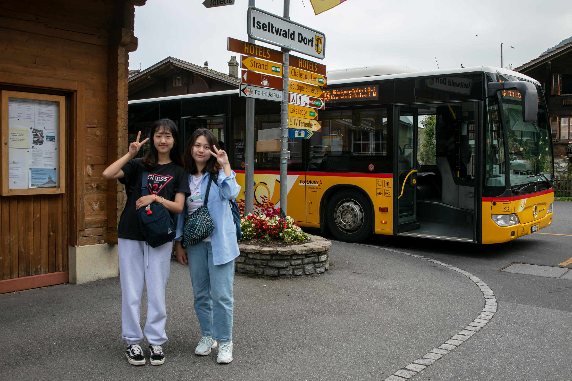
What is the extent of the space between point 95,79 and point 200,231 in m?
3.15

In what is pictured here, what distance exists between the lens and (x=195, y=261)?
3688 mm

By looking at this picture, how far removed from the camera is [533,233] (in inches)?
420

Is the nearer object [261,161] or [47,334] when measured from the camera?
[47,334]

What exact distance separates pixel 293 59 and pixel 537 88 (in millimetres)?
4479

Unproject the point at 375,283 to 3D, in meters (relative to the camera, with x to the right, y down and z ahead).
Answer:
(1.10, 1.15, 6.20)

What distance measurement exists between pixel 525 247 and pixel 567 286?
2.90 meters

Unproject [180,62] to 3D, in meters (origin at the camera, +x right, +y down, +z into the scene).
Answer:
(-5.13, -6.23, 24.42)

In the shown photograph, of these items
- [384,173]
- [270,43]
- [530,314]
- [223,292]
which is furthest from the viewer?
[384,173]

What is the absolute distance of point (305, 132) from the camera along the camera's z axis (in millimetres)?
7309

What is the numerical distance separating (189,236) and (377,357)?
171 cm

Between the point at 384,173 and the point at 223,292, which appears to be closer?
the point at 223,292

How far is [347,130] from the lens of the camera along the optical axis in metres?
9.21

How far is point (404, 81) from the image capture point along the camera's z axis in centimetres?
860

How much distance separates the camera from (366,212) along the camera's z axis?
29.8 ft

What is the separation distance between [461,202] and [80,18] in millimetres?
6831

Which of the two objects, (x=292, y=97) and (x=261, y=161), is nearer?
(x=292, y=97)

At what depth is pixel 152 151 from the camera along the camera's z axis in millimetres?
3721

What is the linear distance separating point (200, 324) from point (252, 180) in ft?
14.0

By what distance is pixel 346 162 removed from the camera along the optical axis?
9.18 m

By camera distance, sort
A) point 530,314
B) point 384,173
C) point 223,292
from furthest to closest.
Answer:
point 384,173 > point 530,314 > point 223,292

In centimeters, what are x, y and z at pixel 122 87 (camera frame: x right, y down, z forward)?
(-190, -119, 584)

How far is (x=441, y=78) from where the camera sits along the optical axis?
8.23 metres
